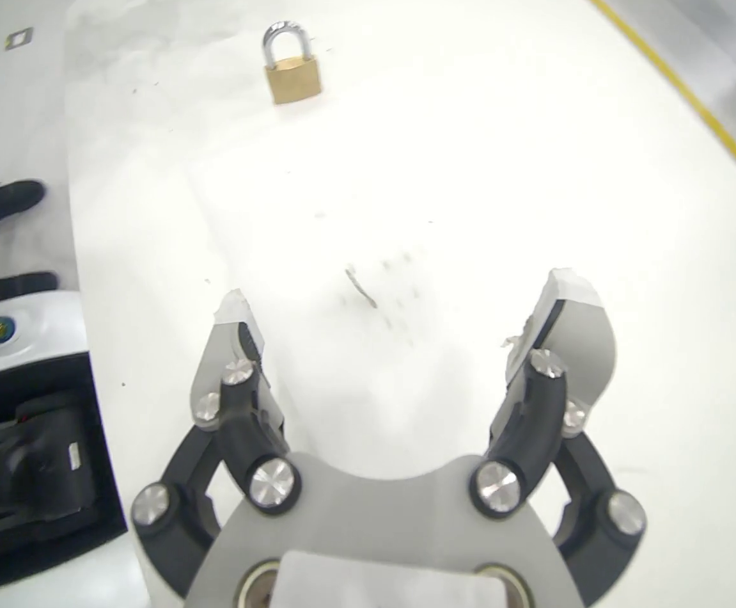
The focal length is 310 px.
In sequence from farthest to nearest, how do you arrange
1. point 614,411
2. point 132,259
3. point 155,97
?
point 155,97, point 132,259, point 614,411

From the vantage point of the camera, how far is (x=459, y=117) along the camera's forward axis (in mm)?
259

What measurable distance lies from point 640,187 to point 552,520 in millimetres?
274

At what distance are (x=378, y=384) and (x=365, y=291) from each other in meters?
0.063

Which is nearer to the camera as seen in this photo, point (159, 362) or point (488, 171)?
point (159, 362)

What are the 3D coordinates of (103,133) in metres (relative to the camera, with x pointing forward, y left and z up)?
(0.253, 0.241, 0.154)

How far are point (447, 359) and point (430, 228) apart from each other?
98 millimetres

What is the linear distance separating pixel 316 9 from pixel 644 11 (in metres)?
2.359

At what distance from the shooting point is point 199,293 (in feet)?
0.718

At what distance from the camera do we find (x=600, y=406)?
20.0cm

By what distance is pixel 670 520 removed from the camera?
0.184 m

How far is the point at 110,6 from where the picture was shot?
0.295m

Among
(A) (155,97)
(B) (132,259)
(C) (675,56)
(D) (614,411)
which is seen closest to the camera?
(D) (614,411)

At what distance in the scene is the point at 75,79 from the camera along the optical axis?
0.880 feet

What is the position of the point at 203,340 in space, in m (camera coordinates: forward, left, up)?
(0.212, 0.112, -0.025)

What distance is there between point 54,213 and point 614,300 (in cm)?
152.7

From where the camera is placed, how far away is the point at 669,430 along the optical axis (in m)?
0.197

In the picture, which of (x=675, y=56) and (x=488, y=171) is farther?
(x=675, y=56)

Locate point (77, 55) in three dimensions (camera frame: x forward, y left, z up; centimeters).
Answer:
(27.6, 31.4, 26.3)

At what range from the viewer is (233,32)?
0.931ft

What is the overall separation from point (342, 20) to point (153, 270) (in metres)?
0.316

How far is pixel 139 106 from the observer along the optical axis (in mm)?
260

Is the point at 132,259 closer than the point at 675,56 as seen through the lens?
Yes
